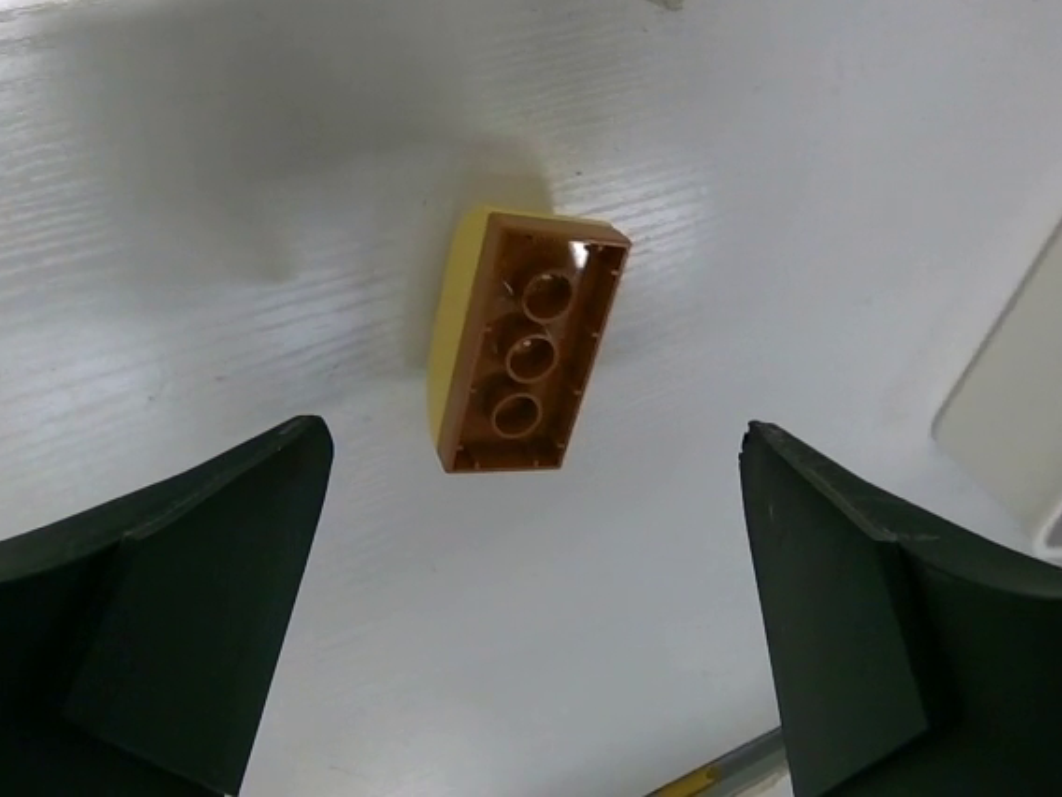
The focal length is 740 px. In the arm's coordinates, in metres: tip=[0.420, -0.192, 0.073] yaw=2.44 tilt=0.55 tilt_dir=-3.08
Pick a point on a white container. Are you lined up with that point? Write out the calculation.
White container: at (1021, 423)
Going straight down, the gripper lands at: (478, 370)
Gap right in the image ≈ 0.207 m
Gap up in the image ≈ -0.068 m
Image right, in the arm's axes = (cos(yaw), sin(yaw)) = (cos(2.44), sin(2.44)) = (-0.764, 0.645)
Image up, in the arm's axes = (-sin(yaw), cos(yaw)) = (-0.645, -0.764)
Move = gap right * image right + gap up * image up = 0.207 * (-0.764, 0.645) + (-0.068) * (-0.645, -0.764) = (-0.114, 0.185) m
New position = tip + move = (0.420, -0.192) + (-0.114, 0.185) = (0.306, -0.007) m
Length of the move = sqrt((-0.114)^2 + 0.185^2) = 0.217 m
Lined up (within 0.02 m)? 0.217 >= 0.02, so no
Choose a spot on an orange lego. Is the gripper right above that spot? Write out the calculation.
Orange lego: at (530, 277)
Going straight down, the gripper lands at: (478, 370)
Gap right in the image ≈ 0.011 m
Gap up in the image ≈ 0.024 m
Image right, in the arm's axes = (cos(yaw), sin(yaw)) = (cos(2.44), sin(2.44)) = (-0.764, 0.645)
Image up, in the arm's axes = (-sin(yaw), cos(yaw)) = (-0.645, -0.764)
Move = gap right * image right + gap up * image up = 0.011 * (-0.764, 0.645) + 0.024 * (-0.645, -0.764) = (-0.024, -0.011) m
New position = tip + move = (0.420, -0.192) + (-0.024, -0.011) = (0.396, -0.203) m
Length of the move = sqrt((-0.024)^2 + (-0.011)^2) = 0.026 m
Lined up (within 0.02 m)? 0.026 >= 0.02, so no
